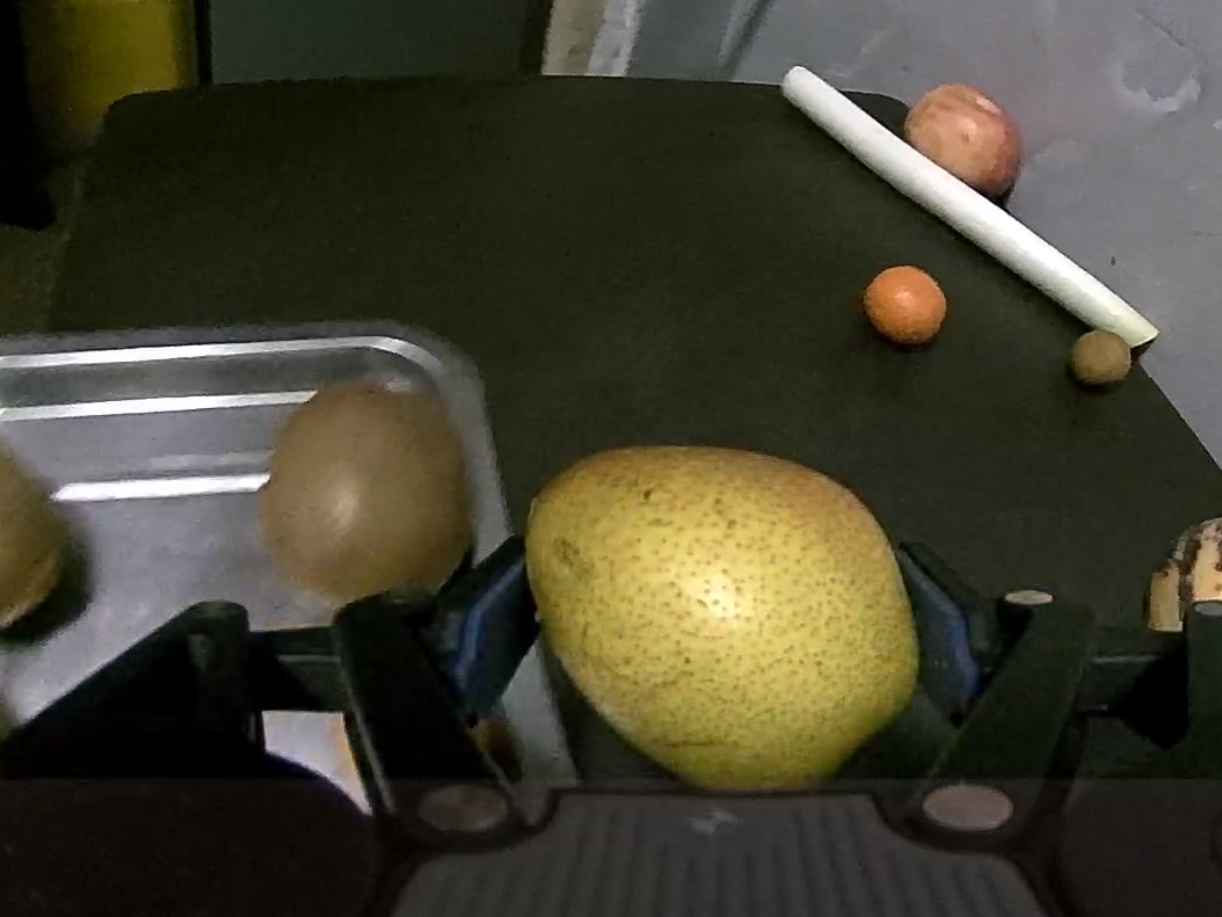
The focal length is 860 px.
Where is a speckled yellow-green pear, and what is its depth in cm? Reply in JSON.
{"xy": [722, 613], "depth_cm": 10.7}
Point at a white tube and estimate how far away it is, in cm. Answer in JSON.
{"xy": [964, 202], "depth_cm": 42.2}
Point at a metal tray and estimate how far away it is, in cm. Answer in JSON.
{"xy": [164, 358], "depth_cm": 23.4}
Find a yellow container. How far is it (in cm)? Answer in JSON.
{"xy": [111, 45], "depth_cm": 116.9}
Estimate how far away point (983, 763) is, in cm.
6.7
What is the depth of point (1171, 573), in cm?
17.1
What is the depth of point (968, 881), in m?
0.049
